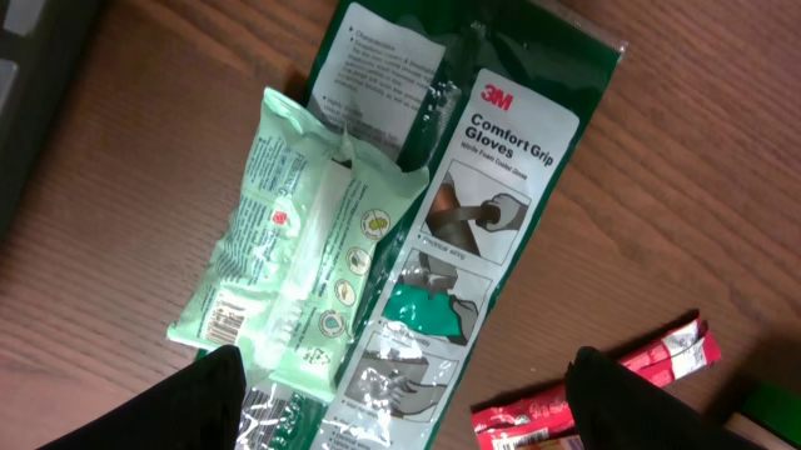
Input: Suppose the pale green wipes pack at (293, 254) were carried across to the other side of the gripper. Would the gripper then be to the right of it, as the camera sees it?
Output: No
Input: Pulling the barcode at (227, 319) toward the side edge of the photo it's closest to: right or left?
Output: Left
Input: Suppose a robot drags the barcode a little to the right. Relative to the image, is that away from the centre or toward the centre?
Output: Toward the centre
